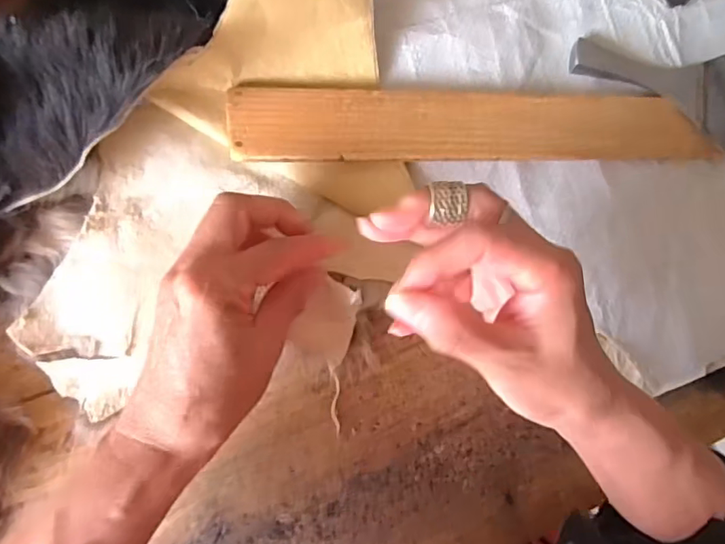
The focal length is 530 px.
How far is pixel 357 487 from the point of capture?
0.359 metres

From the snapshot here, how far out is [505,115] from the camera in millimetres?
332

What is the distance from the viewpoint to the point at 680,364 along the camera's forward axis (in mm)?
357

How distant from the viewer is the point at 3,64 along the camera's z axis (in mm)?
278

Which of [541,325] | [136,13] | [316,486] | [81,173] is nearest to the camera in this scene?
[541,325]

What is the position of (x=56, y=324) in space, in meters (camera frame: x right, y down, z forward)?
(-0.175, 0.028, 0.335)

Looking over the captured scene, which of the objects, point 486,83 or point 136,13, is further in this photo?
point 486,83

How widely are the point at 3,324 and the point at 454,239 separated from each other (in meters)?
0.268

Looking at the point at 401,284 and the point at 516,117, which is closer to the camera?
the point at 401,284

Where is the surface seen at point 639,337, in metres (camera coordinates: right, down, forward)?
(0.193, 0.046, 0.352)

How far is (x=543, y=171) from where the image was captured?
35.1cm

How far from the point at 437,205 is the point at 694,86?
251 mm

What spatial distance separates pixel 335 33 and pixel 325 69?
0.077ft

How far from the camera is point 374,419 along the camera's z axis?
0.359 metres

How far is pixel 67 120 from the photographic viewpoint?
281 millimetres

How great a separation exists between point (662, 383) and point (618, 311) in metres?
0.061

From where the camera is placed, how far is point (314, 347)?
13.32 inches

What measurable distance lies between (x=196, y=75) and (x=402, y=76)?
0.418 feet

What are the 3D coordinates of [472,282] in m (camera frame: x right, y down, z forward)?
(0.060, 0.005, 0.278)

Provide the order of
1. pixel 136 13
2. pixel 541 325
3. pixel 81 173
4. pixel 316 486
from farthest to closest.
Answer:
pixel 316 486 > pixel 81 173 > pixel 136 13 > pixel 541 325

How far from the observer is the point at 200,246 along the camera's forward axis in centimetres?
27.8

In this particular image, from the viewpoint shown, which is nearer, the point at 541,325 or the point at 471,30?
the point at 541,325

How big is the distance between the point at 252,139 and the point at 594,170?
231 millimetres
